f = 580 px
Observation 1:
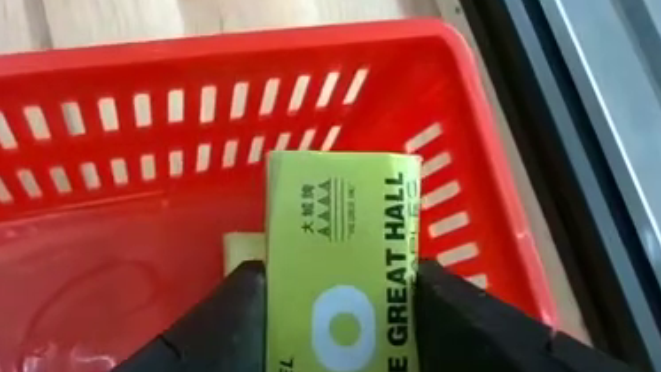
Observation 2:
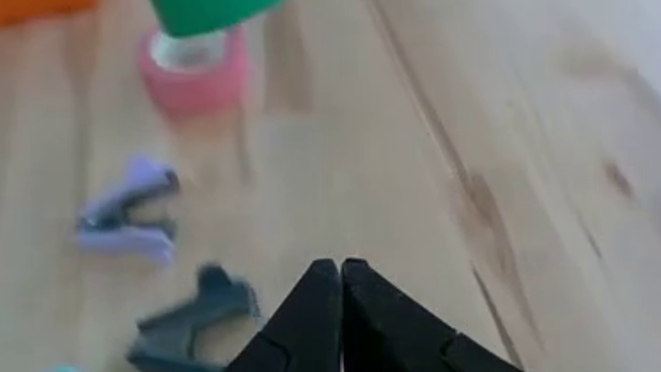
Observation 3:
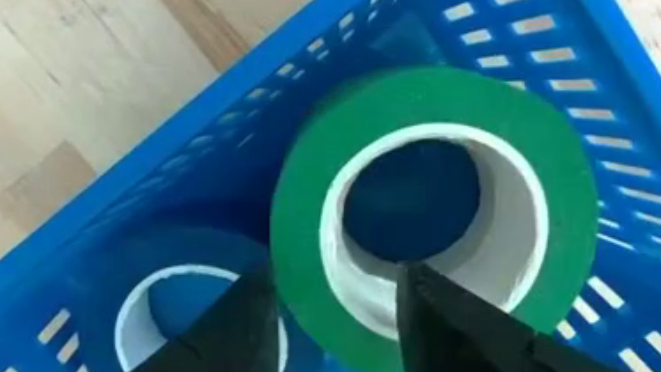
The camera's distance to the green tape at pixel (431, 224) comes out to 16 cm.
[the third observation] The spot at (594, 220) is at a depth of 12 cm.
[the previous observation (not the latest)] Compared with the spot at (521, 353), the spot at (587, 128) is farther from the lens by 7 cm.
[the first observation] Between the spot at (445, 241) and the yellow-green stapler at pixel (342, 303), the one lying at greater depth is the spot at (445, 241).
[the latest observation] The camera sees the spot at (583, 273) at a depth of 12 cm.
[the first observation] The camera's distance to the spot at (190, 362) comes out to 7 cm.
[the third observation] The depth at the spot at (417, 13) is 14 cm.
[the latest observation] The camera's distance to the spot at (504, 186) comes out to 13 cm.
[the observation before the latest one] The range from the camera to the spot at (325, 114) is 32 cm.
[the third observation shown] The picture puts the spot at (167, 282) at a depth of 16 cm.
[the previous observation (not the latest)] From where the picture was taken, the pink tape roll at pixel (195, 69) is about 31 cm away.
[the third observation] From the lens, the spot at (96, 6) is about 14 cm away.
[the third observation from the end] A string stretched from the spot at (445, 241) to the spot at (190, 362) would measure 8 cm.
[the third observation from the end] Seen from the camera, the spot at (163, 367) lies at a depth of 6 cm.
